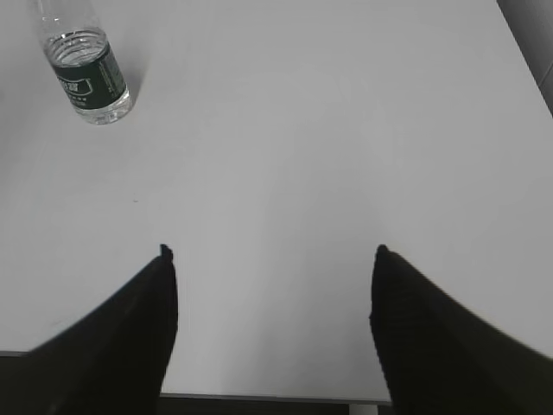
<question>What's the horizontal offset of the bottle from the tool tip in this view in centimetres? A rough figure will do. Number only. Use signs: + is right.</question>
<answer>-17</answer>
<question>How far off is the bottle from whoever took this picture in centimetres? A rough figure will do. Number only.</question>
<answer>38</answer>
